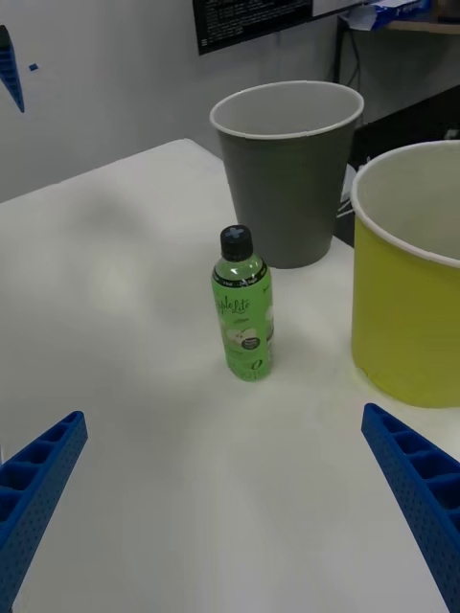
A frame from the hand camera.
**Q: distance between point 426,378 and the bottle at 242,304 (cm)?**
20

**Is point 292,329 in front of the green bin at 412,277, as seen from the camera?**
No.

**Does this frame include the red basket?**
No.

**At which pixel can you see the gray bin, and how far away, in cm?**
285,168, 48 cm

